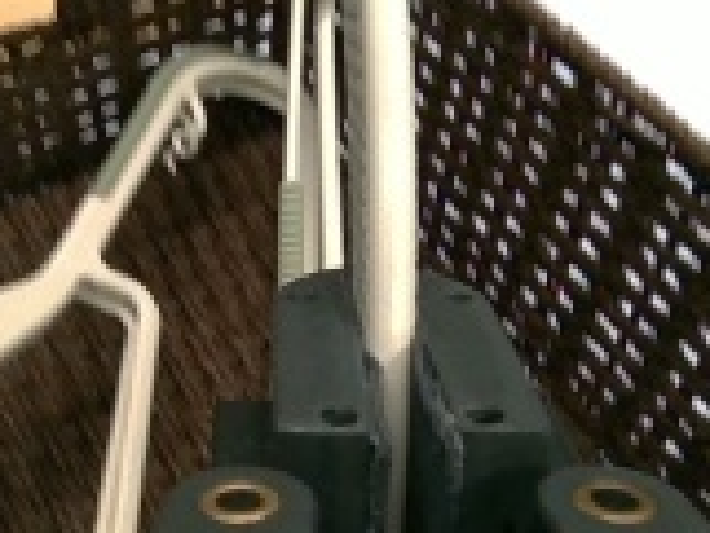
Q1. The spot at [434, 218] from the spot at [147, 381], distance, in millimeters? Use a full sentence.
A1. The vector from the spot at [434, 218] to the spot at [147, 381] has a length of 118mm.

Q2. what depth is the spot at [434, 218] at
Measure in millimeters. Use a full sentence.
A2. Seen from the camera, the spot at [434, 218] lies at a depth of 343mm.

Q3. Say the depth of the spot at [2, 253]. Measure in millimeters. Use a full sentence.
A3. Seen from the camera, the spot at [2, 253] lies at a depth of 330mm.

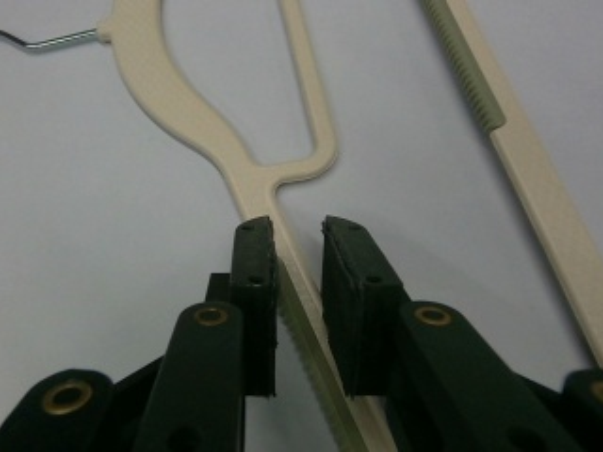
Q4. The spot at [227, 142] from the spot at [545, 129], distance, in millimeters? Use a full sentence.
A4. The vector from the spot at [227, 142] to the spot at [545, 129] has a length of 82mm.

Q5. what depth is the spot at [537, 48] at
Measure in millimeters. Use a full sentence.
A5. Seen from the camera, the spot at [537, 48] lies at a depth of 125mm.

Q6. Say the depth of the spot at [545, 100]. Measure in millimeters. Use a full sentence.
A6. Seen from the camera, the spot at [545, 100] lies at a depth of 114mm.

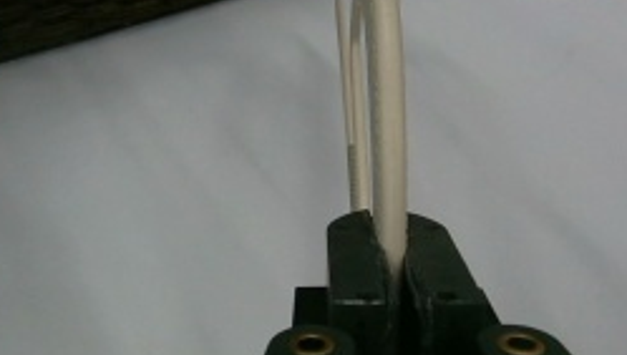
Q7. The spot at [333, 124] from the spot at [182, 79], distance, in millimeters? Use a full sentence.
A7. The vector from the spot at [333, 124] to the spot at [182, 79] has a length of 103mm.

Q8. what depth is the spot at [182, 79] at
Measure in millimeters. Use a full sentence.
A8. Seen from the camera, the spot at [182, 79] lies at a depth of 350mm.

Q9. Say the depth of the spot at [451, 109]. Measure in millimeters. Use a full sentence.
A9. Seen from the camera, the spot at [451, 109] lies at a depth of 325mm.

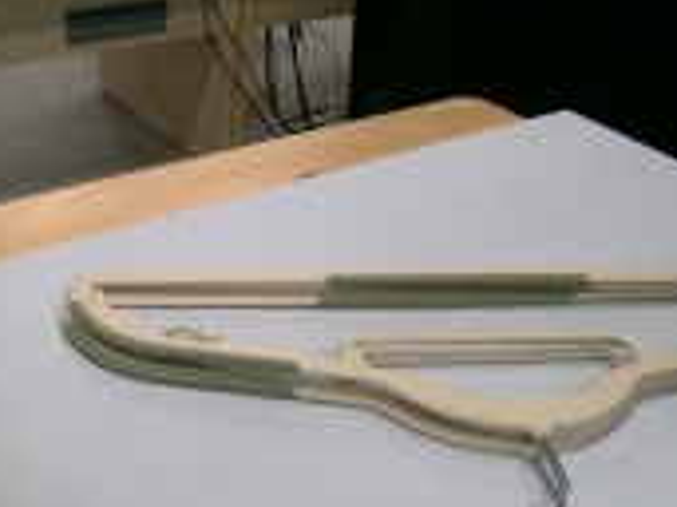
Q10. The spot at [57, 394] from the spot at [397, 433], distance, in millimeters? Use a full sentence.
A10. The vector from the spot at [57, 394] to the spot at [397, 433] has a length of 156mm.

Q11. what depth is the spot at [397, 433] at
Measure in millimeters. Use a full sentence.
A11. Seen from the camera, the spot at [397, 433] lies at a depth of 387mm.

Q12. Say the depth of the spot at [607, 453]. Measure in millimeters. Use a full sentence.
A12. Seen from the camera, the spot at [607, 453] lies at a depth of 397mm.

